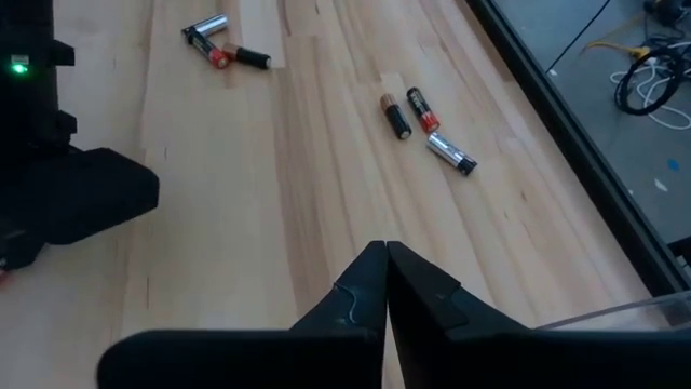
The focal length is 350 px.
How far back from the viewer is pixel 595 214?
1.004 feet

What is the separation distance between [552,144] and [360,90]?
0.650 ft

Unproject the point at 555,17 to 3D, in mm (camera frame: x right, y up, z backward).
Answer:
(1196, 1030, -2009)

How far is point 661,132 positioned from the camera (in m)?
1.592

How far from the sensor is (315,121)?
0.328 metres

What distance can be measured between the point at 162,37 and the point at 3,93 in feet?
0.751

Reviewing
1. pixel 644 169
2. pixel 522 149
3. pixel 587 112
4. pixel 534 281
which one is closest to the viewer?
pixel 534 281

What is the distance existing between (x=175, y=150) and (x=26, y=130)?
11.3 centimetres

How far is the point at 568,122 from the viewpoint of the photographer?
34.0 centimetres

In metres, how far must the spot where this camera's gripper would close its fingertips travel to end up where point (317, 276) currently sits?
0.153

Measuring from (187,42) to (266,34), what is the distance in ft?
0.272

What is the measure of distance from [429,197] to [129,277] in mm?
233

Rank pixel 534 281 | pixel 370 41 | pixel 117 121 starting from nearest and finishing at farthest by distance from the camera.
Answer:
1. pixel 534 281
2. pixel 117 121
3. pixel 370 41

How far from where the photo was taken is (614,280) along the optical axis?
275 millimetres

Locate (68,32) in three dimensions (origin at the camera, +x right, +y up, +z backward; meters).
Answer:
(-0.287, 0.168, -0.357)

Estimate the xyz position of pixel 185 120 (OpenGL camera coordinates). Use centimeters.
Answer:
(-14.6, 6.8, -31.3)

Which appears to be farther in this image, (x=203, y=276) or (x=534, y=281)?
(x=534, y=281)

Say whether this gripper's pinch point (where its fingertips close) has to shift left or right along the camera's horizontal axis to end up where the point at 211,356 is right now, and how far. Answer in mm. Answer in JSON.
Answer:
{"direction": "left", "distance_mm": 25}

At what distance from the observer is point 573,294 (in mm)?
265

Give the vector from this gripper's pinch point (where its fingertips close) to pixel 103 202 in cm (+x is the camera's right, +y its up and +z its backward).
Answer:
(-13.2, 1.5, -6.3)

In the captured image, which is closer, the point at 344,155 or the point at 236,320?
the point at 236,320

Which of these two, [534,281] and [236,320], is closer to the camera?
[236,320]

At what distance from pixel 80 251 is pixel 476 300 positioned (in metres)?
0.277

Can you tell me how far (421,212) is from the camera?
290 mm

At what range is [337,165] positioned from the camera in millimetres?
305

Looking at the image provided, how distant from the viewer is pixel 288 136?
1.037 ft

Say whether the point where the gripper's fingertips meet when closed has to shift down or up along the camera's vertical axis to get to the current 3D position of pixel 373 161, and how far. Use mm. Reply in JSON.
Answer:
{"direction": "up", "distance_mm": 49}
